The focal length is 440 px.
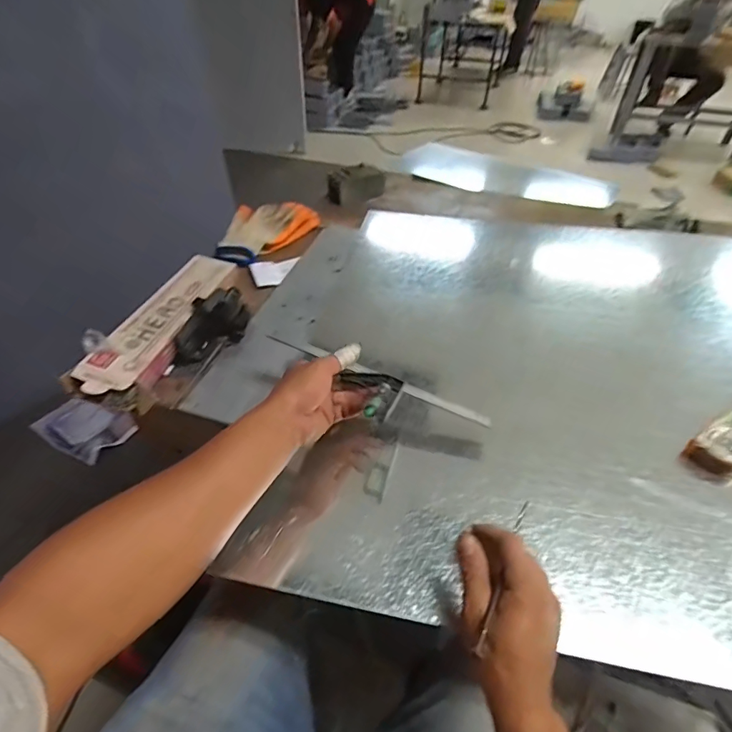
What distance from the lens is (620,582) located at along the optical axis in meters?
0.43

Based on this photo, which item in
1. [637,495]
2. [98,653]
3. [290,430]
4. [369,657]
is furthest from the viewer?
[369,657]

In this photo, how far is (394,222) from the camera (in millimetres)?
987

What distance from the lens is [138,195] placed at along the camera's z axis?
134.3 centimetres

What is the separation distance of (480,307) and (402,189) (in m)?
0.59

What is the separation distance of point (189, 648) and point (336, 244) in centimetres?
73.0

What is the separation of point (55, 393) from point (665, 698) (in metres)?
1.82

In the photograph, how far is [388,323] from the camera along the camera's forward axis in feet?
2.40

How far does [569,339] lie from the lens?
2.330ft

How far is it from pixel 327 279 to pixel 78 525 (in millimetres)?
599

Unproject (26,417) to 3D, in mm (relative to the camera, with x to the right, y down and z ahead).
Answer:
(-1117, 171, 1443)

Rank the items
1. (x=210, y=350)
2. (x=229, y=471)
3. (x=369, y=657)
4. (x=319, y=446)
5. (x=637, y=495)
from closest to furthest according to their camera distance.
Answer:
1. (x=229, y=471)
2. (x=637, y=495)
3. (x=319, y=446)
4. (x=210, y=350)
5. (x=369, y=657)

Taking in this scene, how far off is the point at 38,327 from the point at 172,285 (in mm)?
719

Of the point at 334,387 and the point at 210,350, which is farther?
the point at 210,350

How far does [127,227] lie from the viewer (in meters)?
1.33

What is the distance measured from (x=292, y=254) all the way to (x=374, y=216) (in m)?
0.25

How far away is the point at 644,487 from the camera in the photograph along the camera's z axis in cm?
50.2

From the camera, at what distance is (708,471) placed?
0.51 m

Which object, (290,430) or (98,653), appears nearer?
(98,653)

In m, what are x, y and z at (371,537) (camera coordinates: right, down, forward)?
(0.007, 0.226, 0.578)

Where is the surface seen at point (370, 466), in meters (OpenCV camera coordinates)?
(0.007, 0.141, 0.617)

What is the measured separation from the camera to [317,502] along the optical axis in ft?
1.92

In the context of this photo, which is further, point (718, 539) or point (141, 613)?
point (718, 539)
